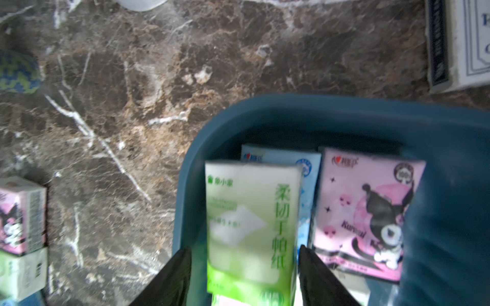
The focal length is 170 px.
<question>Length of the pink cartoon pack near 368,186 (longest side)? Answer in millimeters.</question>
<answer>64 mm</answer>
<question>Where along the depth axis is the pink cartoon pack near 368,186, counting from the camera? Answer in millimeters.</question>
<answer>93 mm</answer>
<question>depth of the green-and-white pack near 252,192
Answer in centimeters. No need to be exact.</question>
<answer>9 cm</answer>
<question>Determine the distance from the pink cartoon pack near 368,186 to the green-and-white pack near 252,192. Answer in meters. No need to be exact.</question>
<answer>0.06 m</answer>
